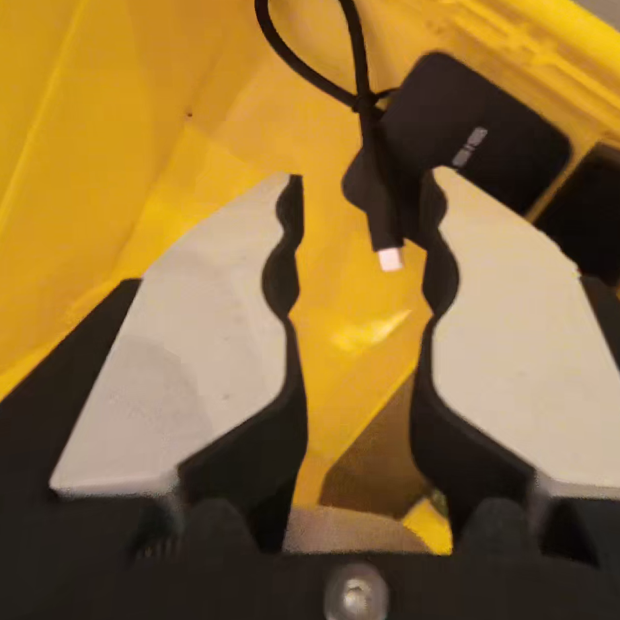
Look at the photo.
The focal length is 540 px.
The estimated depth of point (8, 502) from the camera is 6.8 centimeters.
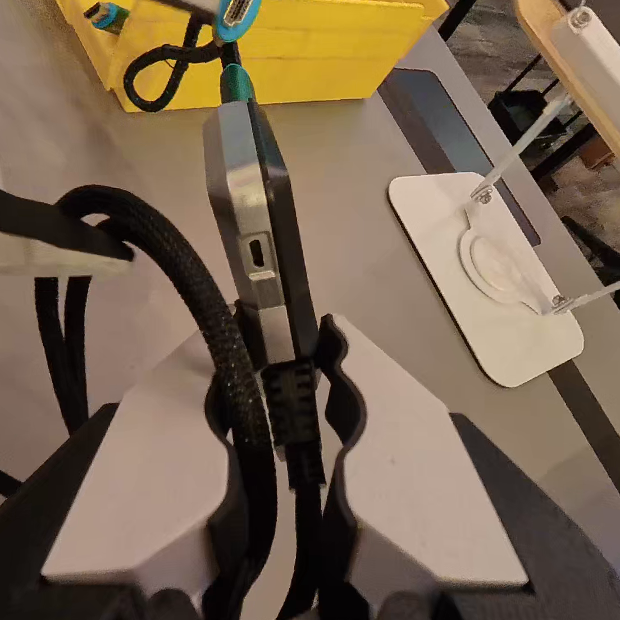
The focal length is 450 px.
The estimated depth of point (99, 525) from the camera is 6.4 centimeters.
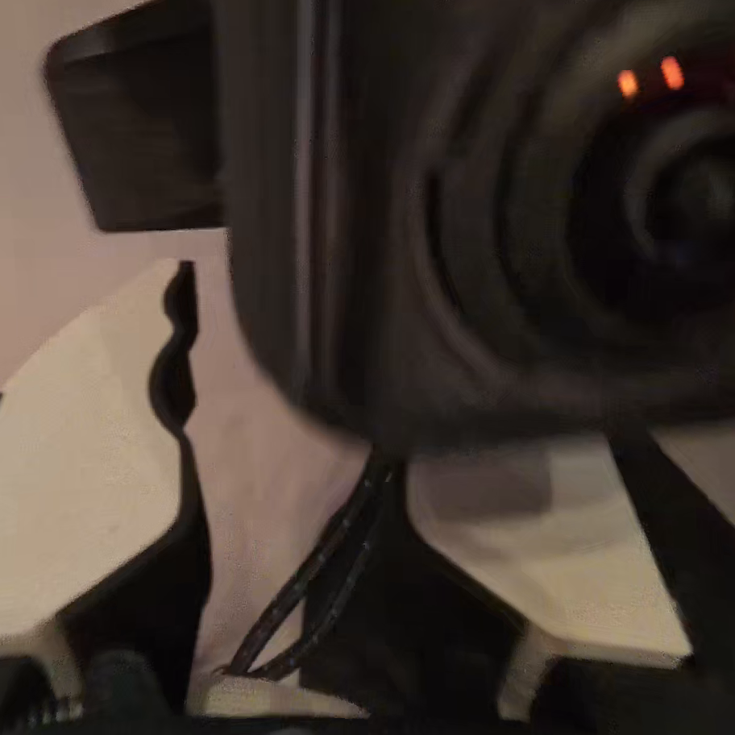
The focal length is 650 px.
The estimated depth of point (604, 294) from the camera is 4.5 centimeters.
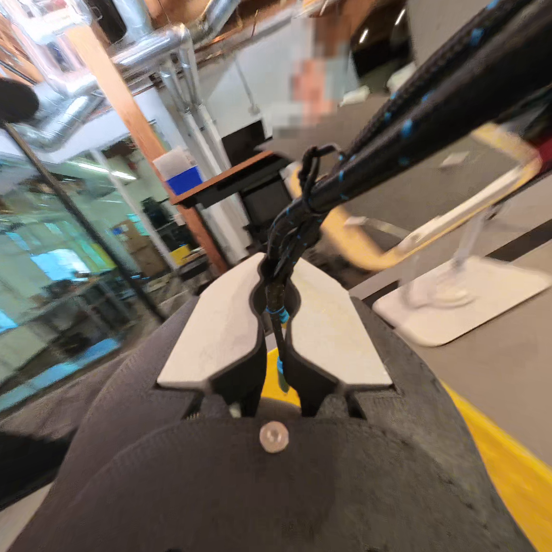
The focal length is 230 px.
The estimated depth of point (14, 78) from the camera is 243.4 centimeters.
